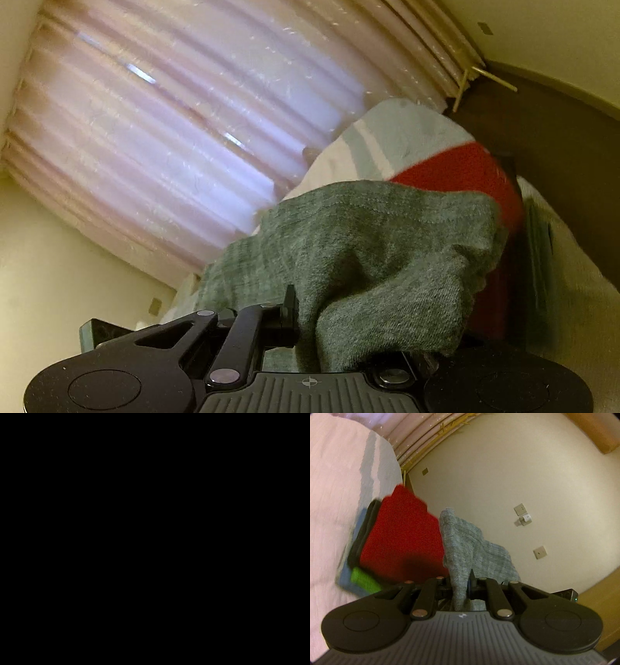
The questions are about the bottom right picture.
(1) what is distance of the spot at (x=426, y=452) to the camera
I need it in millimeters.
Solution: 1210 millimeters
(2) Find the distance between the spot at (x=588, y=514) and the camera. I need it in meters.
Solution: 0.851 meters
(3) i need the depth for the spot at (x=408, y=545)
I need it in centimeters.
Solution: 25.3 centimeters
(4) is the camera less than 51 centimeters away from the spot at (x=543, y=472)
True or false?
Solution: False
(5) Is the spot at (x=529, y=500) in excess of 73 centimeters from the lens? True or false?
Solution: True
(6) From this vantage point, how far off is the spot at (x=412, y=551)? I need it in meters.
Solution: 0.255 meters
